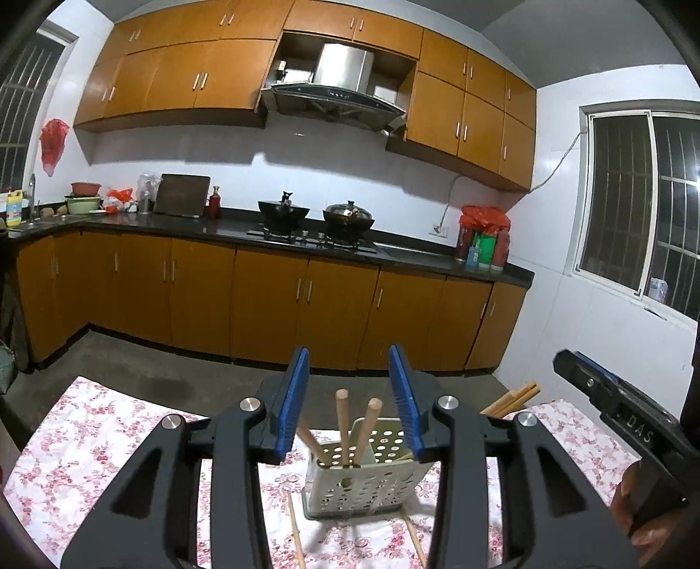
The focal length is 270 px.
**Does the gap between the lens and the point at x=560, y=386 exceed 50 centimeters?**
yes

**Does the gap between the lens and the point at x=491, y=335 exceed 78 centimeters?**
yes

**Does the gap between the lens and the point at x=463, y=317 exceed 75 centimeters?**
yes

